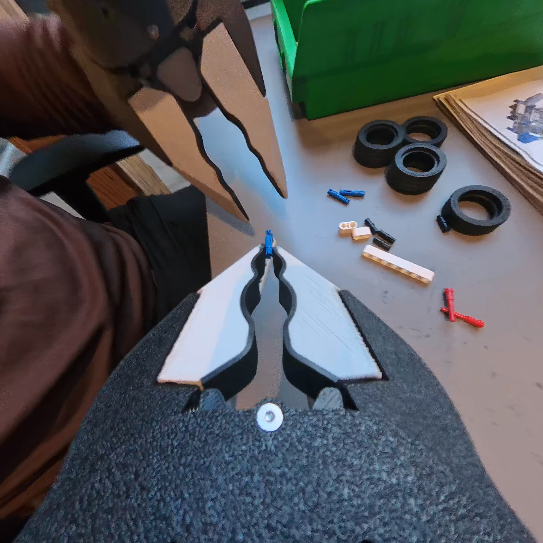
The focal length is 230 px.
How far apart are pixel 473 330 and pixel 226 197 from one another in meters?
0.202

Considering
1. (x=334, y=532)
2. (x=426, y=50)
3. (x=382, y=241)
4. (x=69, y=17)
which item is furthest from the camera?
(x=426, y=50)

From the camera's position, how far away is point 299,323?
0.267ft

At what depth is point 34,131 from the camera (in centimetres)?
27.2

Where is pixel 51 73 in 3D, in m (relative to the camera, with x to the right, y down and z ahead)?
(-0.210, -0.189, 0.218)

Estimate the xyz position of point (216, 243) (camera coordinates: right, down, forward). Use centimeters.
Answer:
(-5.5, -2.8, 23.0)

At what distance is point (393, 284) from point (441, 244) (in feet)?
0.181

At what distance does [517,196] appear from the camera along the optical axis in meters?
0.198

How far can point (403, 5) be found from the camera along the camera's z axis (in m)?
0.188

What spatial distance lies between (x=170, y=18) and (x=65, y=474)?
0.191 m

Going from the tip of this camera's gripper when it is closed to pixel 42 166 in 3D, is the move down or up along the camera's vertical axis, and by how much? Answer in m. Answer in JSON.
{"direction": "up", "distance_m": 0.151}

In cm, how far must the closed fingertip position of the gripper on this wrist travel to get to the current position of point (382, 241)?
10.7

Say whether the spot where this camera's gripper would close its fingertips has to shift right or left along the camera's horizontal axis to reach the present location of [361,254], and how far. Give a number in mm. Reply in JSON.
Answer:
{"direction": "right", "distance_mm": 80}

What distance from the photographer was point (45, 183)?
0.349m

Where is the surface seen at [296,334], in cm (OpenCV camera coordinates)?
(0.9, 2.1, 7.7)

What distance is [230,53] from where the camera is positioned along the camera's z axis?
13.3 centimetres

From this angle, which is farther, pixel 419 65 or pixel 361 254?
pixel 419 65

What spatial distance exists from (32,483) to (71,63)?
38.8 cm

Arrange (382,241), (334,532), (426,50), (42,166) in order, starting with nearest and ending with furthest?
(334,532)
(382,241)
(426,50)
(42,166)

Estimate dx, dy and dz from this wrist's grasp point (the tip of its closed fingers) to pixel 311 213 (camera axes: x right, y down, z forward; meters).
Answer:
(0.040, -0.044, 0.074)

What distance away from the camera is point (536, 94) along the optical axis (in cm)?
21.9

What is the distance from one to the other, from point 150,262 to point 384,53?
366mm

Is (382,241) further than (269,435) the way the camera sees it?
Yes

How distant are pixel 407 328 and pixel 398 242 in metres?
0.074

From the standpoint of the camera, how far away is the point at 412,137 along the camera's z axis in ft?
0.793

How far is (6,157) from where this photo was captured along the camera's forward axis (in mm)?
1618

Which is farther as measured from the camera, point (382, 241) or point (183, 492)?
point (382, 241)
